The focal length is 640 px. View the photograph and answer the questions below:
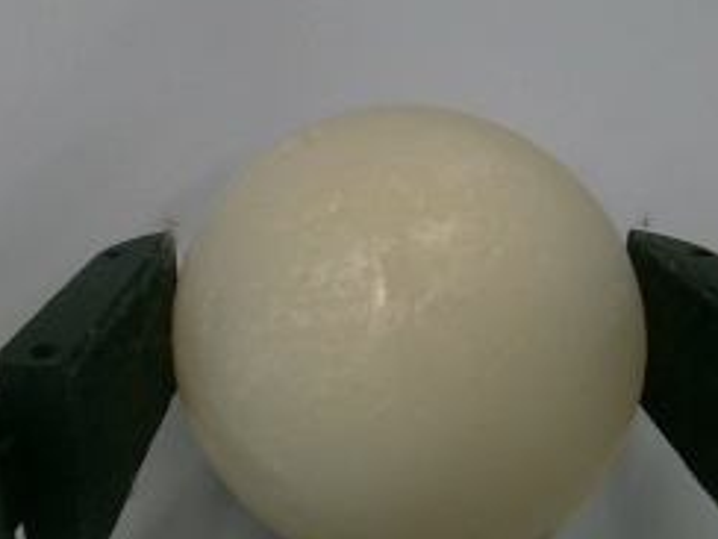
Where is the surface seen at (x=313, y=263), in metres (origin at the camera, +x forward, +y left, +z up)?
(0.077, 0.006, 0.001)

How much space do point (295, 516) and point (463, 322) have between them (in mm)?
30

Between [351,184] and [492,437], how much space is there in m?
0.034

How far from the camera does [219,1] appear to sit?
0.478 feet

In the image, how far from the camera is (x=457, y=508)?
0.074 metres

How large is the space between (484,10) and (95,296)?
112 mm

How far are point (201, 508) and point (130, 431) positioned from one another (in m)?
0.037

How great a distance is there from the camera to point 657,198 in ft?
0.430

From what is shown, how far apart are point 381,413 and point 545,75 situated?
0.321 ft

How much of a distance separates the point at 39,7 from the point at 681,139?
147 millimetres

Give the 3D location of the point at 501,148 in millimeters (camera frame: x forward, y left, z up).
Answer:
(85, -19, 16)

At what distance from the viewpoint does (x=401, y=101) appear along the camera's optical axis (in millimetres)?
137

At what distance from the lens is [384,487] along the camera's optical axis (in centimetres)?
7.3

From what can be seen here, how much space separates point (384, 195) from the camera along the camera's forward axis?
0.079m

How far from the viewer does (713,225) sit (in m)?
0.129

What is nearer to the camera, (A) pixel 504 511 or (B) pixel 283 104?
(A) pixel 504 511

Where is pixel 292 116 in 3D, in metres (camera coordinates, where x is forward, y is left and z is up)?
(0.135, 0.014, 0.033)

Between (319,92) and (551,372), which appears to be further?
(319,92)

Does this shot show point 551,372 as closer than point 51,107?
Yes

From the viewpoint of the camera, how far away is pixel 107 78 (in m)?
0.137

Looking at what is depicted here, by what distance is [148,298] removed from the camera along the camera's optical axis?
82 millimetres
